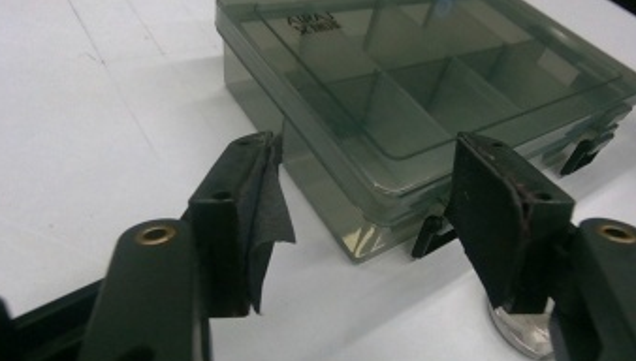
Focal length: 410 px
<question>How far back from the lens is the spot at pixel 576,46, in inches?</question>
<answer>The spot at pixel 576,46 appears at a camera distance of 9.3 inches.</answer>
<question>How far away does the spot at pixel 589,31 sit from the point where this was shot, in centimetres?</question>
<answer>The distance from the camera to the spot at pixel 589,31 is 38.6 centimetres.</answer>
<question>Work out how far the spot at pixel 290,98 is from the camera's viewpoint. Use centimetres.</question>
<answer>The camera sees the spot at pixel 290,98 at a depth of 16.0 centimetres.</answer>
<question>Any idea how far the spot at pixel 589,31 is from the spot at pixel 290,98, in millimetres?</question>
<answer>Between the spot at pixel 589,31 and the spot at pixel 290,98, the distance is 377 millimetres.</answer>
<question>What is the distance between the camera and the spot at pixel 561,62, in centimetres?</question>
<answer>In camera coordinates, the spot at pixel 561,62 has a depth of 22.7 centimetres.</answer>
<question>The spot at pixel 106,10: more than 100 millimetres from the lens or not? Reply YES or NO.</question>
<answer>YES</answer>
